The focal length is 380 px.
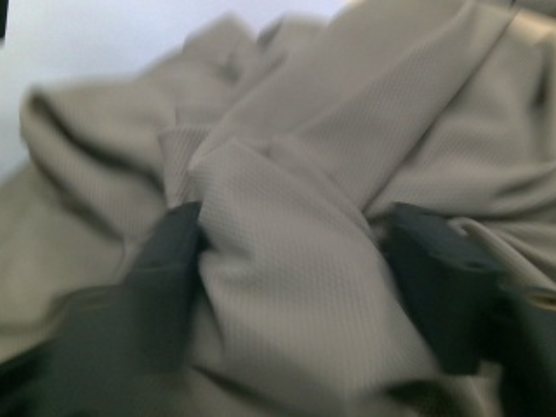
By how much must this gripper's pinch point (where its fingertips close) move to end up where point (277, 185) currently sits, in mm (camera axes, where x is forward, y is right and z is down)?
(-20, -4, -12)

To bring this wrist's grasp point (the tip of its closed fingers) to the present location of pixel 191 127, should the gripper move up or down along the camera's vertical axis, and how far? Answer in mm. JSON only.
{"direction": "up", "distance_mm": 33}

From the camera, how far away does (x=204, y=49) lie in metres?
0.186

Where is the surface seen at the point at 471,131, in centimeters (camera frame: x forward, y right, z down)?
(13.7, 6.9, -2.8)

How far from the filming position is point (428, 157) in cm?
13.1

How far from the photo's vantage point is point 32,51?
0.199m

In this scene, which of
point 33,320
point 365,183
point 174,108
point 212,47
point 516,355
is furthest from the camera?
point 212,47

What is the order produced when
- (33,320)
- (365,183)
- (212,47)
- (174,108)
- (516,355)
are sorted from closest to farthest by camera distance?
1. (516,355)
2. (33,320)
3. (365,183)
4. (174,108)
5. (212,47)

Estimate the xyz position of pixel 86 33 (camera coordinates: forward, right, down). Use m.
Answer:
(0.208, -0.109, -0.099)

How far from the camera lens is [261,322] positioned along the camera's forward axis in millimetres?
76

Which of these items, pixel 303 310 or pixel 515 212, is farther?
pixel 515 212

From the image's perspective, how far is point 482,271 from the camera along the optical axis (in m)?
0.070

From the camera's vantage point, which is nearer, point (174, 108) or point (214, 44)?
point (174, 108)

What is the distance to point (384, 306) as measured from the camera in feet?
0.266

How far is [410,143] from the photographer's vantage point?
0.126 meters

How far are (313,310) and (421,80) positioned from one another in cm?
9.4

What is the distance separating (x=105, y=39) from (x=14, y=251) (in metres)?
0.143

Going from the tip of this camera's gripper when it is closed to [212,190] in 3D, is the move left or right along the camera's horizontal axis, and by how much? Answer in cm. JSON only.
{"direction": "left", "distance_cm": 2.0}

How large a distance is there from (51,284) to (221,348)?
5.4 cm

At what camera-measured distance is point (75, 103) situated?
138 millimetres

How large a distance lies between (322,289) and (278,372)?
0.061 feet

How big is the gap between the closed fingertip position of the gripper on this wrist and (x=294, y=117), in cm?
3.6

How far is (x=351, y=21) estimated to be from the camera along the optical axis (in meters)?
0.137

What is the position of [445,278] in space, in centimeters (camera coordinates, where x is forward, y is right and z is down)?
(7.4, 3.2, 1.4)

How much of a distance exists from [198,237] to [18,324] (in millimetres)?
52

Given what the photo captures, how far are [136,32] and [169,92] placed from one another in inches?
3.06

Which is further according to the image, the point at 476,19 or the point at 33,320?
the point at 476,19
